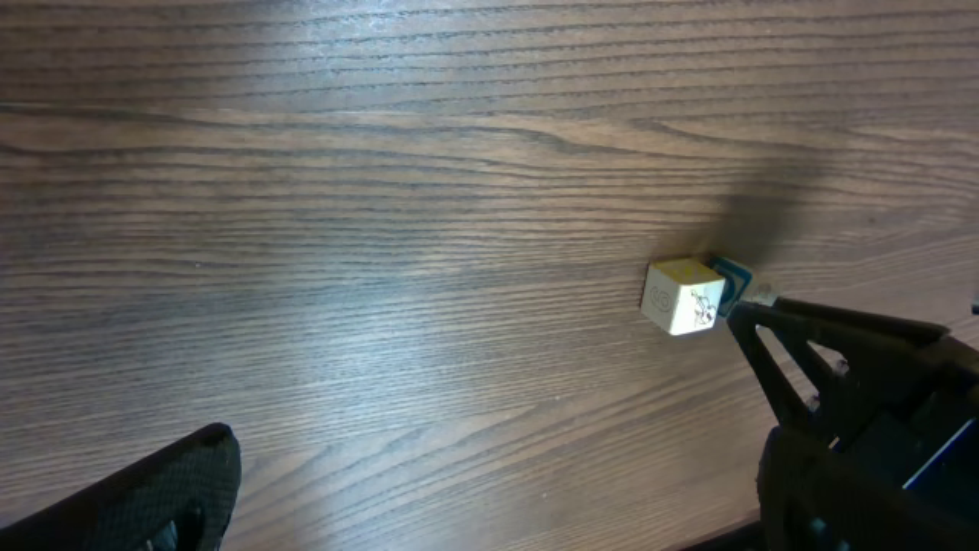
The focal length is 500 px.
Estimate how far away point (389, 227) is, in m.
0.215
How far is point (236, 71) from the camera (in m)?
0.170
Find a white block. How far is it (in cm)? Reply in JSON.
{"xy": [684, 285], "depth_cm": 25.5}
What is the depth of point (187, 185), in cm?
17.9
